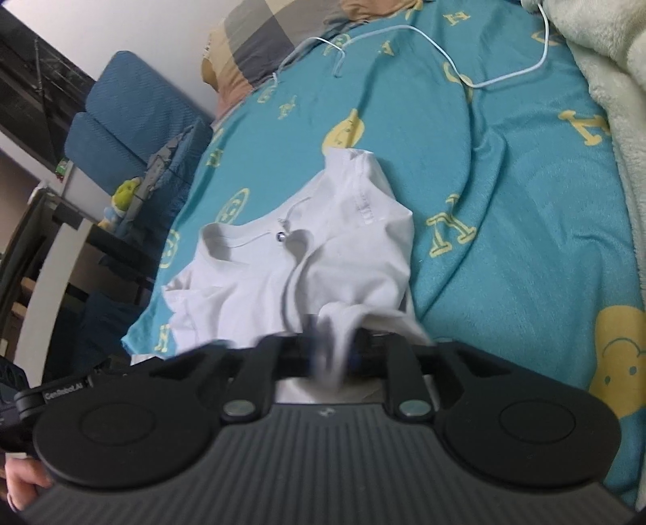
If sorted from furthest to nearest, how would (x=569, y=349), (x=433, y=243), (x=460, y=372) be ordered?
1. (x=433, y=243)
2. (x=569, y=349)
3. (x=460, y=372)

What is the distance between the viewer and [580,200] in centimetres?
16.0

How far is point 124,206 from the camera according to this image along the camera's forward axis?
1.017 meters

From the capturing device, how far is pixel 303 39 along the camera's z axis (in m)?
0.628

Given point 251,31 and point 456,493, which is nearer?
point 456,493

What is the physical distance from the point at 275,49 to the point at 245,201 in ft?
1.735

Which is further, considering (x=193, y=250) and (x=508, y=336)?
(x=193, y=250)

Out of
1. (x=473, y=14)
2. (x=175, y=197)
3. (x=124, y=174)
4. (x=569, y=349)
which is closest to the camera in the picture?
(x=569, y=349)

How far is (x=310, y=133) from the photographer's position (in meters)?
0.395

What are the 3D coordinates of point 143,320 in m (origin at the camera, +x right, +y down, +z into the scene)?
(-0.327, 0.119, 0.449)

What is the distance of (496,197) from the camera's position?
20.5 centimetres

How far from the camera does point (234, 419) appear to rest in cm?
5.4

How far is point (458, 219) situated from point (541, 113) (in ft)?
0.460

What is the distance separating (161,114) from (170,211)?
0.469 metres

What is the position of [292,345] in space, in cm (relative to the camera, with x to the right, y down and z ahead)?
(-1.2, 3.1, 9.6)

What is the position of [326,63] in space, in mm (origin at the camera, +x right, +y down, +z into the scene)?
(-3, -374, 511)

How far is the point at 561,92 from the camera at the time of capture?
0.611ft

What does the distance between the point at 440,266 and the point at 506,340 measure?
0.221ft

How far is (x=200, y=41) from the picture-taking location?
2.841ft

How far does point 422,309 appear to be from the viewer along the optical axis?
0.609ft

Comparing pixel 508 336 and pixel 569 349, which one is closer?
pixel 569 349

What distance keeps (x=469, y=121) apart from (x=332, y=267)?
0.669 feet

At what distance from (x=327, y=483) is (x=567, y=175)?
0.249 metres
